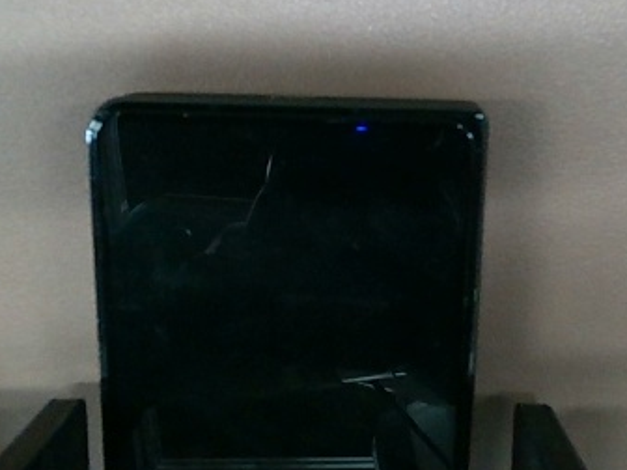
Distance and direction, both horizontal and vertical, from the gripper's aim to the long black phone at 288,344?
Answer:
left: 0 millimetres / up: 30 millimetres
Camera-to-long black phone at 288,344 range?
Answer:
129 millimetres
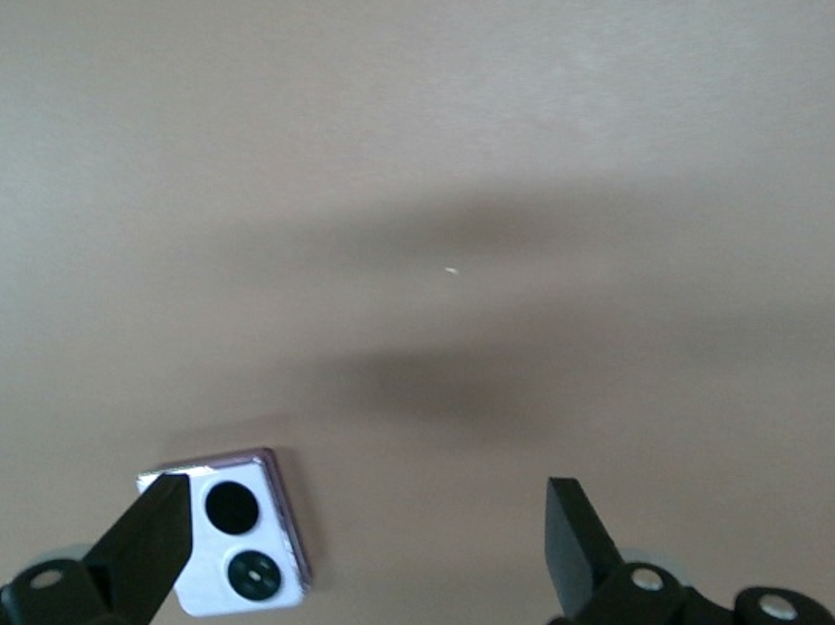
Distance and direction, both horizontal and vertical, from the gripper's aim to the lavender-white phone at 242,543?
Answer:
left: 77 millimetres / down: 98 millimetres
Camera-to-lavender-white phone at 242,543 range?
Answer:
313 millimetres
